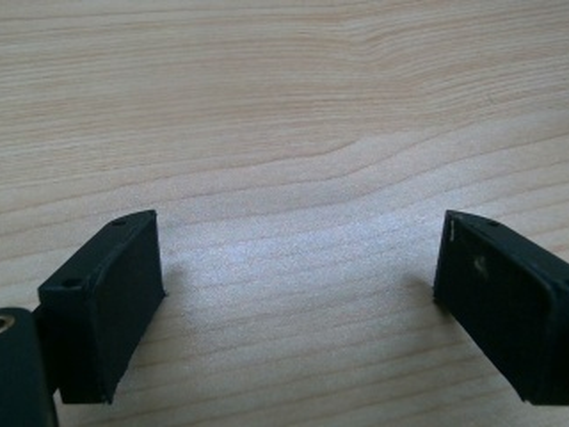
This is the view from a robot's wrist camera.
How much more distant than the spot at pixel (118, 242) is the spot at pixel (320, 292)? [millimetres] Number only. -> 33
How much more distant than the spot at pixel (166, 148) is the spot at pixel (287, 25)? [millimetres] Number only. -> 33
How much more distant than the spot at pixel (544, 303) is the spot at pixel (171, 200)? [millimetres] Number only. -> 52
